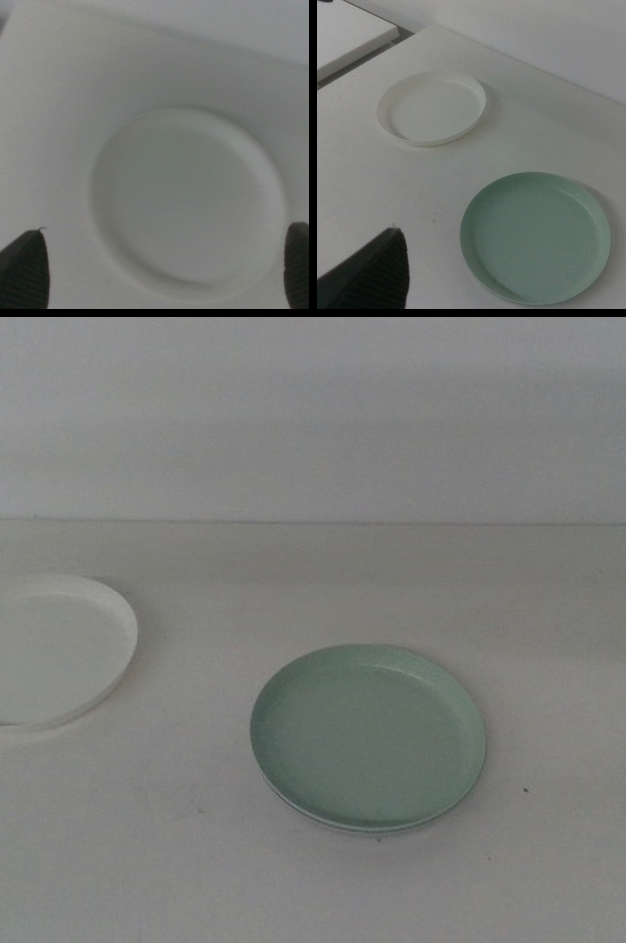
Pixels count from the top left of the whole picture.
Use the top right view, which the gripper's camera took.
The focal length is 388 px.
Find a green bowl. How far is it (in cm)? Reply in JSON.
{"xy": [536, 236], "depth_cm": 49.9}
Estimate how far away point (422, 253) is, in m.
0.494
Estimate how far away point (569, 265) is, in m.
0.471
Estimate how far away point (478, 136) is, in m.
0.628
